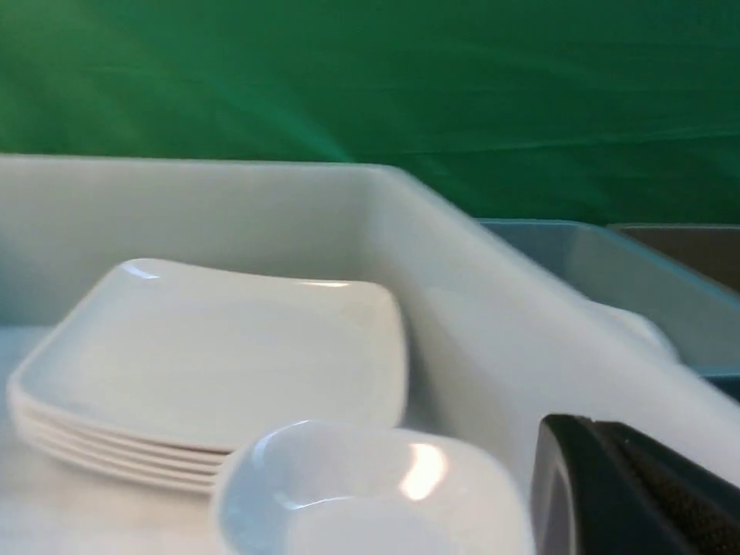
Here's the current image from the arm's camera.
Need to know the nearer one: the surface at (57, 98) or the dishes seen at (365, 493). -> The dishes seen at (365, 493)
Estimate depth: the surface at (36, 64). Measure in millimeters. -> 528 mm
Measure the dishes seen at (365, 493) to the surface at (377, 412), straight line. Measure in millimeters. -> 119 mm
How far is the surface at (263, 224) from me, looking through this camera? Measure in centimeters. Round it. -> 59 cm
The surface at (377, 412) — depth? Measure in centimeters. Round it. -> 44 cm
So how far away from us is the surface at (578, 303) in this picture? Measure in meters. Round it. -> 0.37 m
